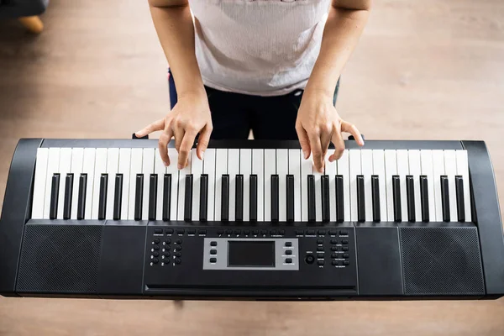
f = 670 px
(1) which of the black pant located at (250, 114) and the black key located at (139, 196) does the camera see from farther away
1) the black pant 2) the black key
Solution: 1
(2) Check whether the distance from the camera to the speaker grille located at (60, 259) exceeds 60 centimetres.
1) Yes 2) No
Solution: 1
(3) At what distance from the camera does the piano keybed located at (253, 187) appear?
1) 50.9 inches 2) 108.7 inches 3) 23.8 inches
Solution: 1
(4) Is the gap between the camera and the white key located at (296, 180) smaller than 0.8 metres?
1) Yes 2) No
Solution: 2
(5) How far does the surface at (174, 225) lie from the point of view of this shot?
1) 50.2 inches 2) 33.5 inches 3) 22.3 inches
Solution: 1
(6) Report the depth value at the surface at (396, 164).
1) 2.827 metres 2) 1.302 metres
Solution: 2
